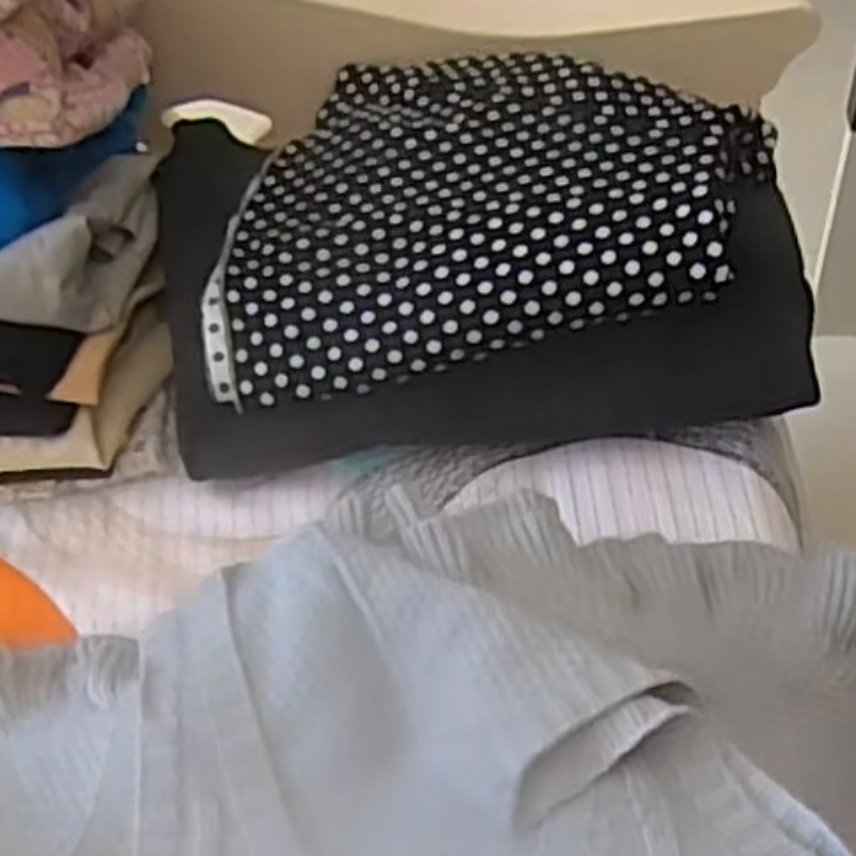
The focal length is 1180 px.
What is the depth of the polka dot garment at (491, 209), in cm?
72.9
